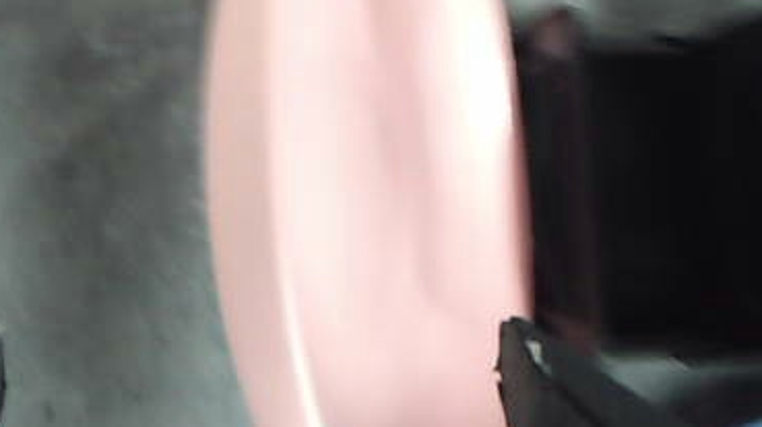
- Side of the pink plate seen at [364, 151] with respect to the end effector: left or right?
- Right
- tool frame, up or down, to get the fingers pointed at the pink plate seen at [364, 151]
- Down
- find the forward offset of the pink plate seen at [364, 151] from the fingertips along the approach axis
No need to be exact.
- 15 centimeters
